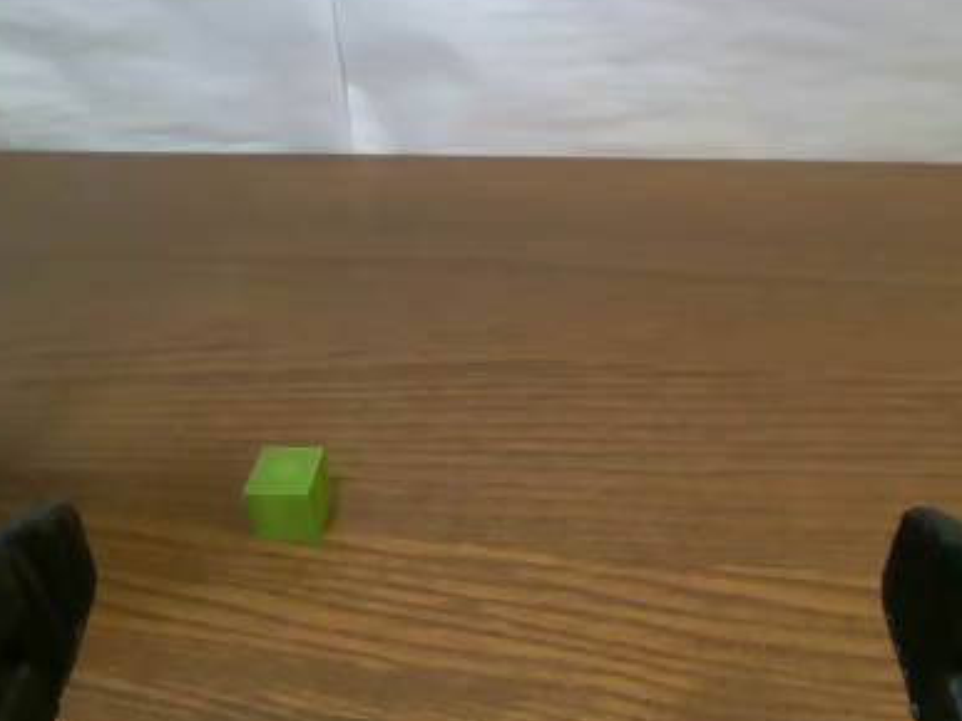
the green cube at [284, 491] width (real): 3 cm.
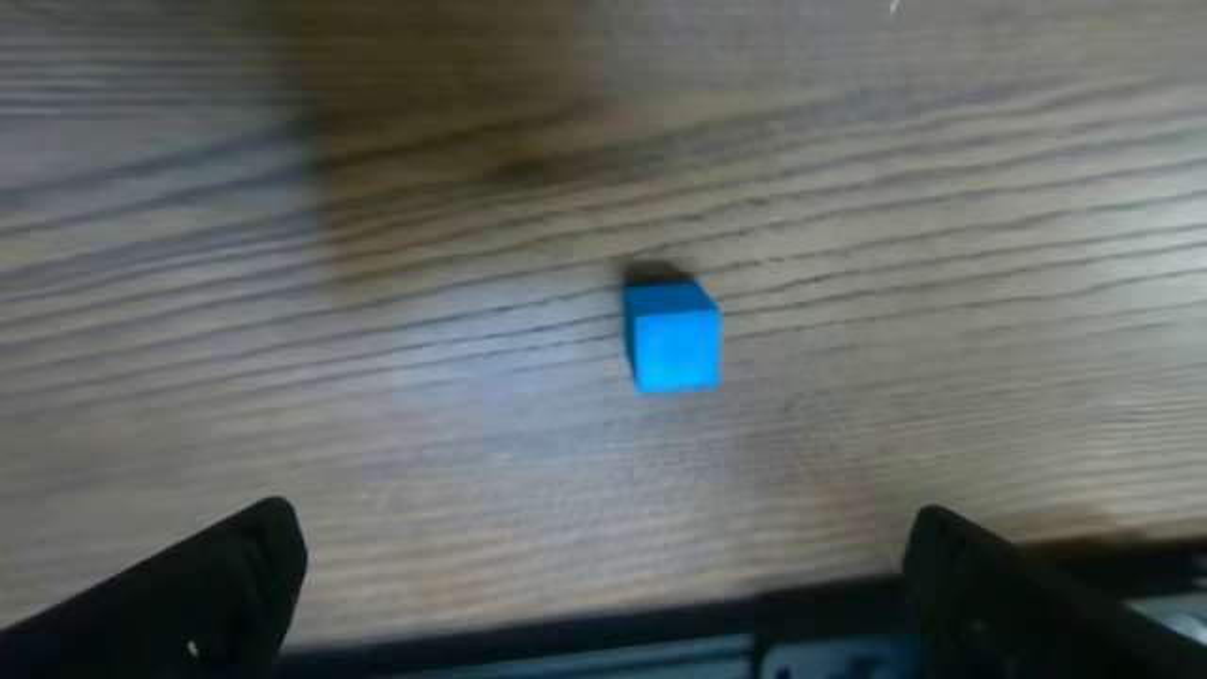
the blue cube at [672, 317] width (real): 3 cm.
